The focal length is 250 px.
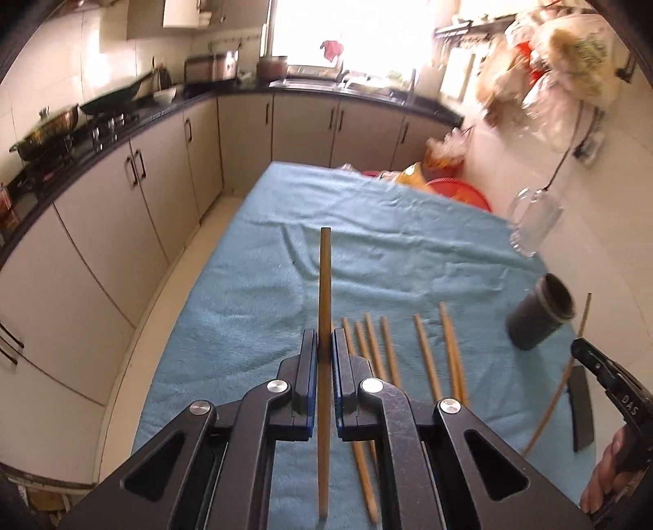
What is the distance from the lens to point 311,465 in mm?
179

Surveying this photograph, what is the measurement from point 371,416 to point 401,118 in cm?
147.3

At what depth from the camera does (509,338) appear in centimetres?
29.9

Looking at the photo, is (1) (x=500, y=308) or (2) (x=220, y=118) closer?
(1) (x=500, y=308)

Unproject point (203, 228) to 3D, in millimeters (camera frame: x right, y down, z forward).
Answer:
(-749, -267, 1407)

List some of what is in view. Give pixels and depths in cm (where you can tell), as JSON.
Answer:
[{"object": "wooden chopstick", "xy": [324, 285]}, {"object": "blue cloth", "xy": [252, 309], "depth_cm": 28.3}, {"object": "red basin", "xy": [456, 191], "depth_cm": 88.6}]

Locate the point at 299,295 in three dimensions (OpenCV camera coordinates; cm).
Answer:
(-3.0, 2.9, 30.6)

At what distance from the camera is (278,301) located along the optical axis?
29.6 cm

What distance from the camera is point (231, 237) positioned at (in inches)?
14.05

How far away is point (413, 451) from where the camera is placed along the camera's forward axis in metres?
0.05

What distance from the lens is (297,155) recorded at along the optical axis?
1.41 meters

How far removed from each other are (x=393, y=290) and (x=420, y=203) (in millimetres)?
270

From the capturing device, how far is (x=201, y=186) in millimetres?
1300

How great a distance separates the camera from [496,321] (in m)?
0.32

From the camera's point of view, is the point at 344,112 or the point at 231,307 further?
the point at 344,112

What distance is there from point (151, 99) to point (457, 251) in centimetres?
159.3

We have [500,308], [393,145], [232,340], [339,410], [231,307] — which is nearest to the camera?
[339,410]

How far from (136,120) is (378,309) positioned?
1146mm
